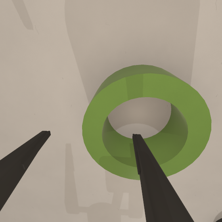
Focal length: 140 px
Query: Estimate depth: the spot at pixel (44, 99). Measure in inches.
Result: approx. 6.8in
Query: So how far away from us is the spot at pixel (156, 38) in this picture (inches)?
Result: approx. 5.4in
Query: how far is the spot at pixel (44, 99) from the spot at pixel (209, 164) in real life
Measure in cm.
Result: approx. 23.6cm
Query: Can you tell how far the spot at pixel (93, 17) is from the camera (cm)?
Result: approx. 13.3cm
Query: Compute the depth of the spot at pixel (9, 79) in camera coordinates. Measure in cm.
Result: approx. 16.7cm
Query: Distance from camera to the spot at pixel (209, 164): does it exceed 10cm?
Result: yes
